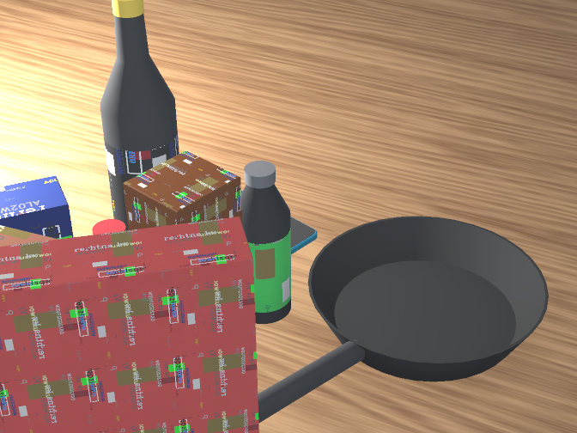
(1) Between the spot at (355,6) and the bottle at (267,241), which is further from where the shot was taken? Return JSON.
Solution: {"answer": "spot at (355,6)"}
(2) how far apart the spot at (322,136) and the pan at (417,303)
(in cm) Return JSON.
Solution: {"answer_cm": 37.2}
(3) the depth at the spot at (322,136) (cm)? Return JSON.
Solution: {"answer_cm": 137.1}
(4) Please tell me the depth of the pan at (417,303) as seen from the camera. (in cm) Return JSON.
Solution: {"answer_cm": 106.9}
(5) Estimate depth: the spot at (234,312). (in cm) Return JSON.
Solution: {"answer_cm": 70.0}
